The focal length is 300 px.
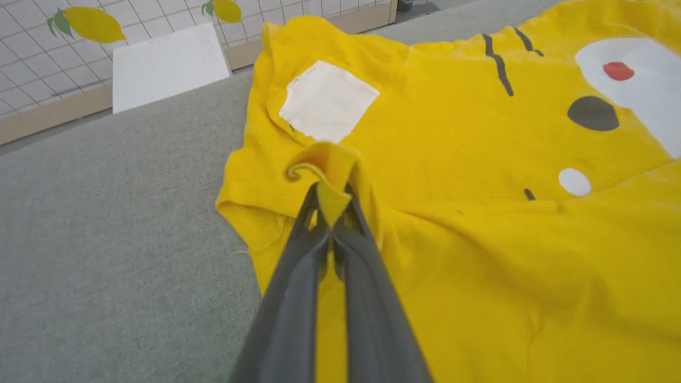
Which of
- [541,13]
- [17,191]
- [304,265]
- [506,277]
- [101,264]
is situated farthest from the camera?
[541,13]

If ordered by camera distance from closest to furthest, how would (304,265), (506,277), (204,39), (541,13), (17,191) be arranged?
(304,265) → (506,277) → (17,191) → (541,13) → (204,39)

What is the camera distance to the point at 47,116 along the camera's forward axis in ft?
2.073

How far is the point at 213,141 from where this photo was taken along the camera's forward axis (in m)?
0.202

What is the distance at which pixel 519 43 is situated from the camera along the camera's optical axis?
0.776ft

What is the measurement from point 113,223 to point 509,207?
224 millimetres

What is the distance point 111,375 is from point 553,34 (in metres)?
0.367

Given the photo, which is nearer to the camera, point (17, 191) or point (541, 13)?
point (17, 191)

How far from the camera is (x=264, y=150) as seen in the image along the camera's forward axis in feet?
0.590

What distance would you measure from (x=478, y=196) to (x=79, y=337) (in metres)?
0.220

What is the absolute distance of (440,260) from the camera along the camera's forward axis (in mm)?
151

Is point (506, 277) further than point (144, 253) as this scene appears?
No

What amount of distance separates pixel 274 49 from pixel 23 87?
729 mm

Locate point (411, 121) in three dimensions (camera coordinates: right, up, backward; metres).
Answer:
(0.045, 0.045, -0.196)

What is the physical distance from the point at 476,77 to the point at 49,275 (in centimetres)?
29.7

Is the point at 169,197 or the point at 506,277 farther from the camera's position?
the point at 169,197

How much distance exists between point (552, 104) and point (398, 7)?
2.562ft

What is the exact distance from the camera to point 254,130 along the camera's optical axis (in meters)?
0.188

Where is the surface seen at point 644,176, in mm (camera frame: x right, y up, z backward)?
(169, 8, -172)

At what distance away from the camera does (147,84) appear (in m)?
0.532

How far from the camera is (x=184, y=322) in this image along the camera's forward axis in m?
0.146

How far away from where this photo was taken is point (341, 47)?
0.212 metres

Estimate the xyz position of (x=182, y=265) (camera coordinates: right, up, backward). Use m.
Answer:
(-0.085, -0.040, -0.160)
